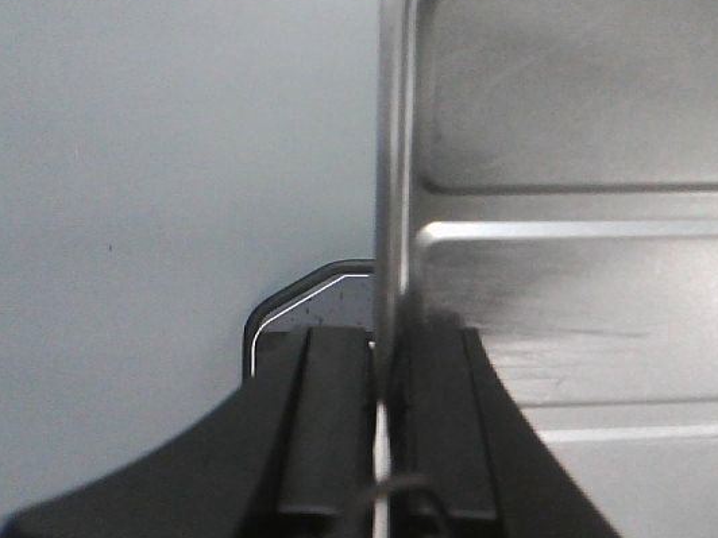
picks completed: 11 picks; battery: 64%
Question: What's the distance from my viewpoint to the point at (x=603, y=221)? I need it in cm.
Answer: Maybe 13.6 centimeters.

Question: What's the length of the vector from the point at (x=605, y=316) to the point at (x=220, y=363)? I need it in cm.
Answer: Roughly 92.4 centimeters in a straight line.

Question: What's the z-distance of the point at (x=605, y=316) from the camera? I need it in cm.
Answer: Estimated at 14.3 centimeters.

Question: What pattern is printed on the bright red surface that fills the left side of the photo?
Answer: The surface on the left isn't red but a plain blue-grey, with no printed pattern.

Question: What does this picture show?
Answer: A close view of dark gripper fingers at the edge of a grey metallic panel with raised ridges, with a plain blue-grey surface on the left and a dark-rimmed opening or object partly hidden behind the edge.

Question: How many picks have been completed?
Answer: 11 picks

